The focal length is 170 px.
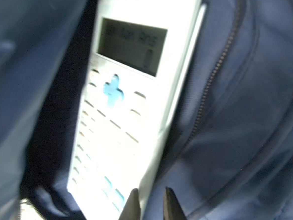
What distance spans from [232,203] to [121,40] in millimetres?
132

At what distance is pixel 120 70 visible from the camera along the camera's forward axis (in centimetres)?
11.3

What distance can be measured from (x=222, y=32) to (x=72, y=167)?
0.555 ft

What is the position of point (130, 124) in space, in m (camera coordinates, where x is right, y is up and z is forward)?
(-0.011, -0.009, 0.114)

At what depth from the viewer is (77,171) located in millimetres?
166

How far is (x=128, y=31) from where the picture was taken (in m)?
0.103

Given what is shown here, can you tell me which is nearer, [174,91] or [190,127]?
[174,91]

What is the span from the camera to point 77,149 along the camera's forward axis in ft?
0.536

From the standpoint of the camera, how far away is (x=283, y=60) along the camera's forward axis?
0.083 m

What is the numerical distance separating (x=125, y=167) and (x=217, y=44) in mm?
95

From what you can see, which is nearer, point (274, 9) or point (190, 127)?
point (274, 9)

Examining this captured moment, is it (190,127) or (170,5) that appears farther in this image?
(190,127)

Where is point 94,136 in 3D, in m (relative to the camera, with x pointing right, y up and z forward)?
(-0.043, -0.020, 0.142)

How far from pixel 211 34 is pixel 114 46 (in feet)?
0.205

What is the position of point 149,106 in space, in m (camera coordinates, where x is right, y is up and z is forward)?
(0.002, 0.002, 0.102)

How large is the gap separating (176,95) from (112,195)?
9.0cm

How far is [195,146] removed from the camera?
122 mm

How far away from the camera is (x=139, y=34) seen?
9.8 centimetres

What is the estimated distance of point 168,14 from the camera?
0.084 m

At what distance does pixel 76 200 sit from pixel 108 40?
145 mm

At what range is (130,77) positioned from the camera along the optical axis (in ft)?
0.353
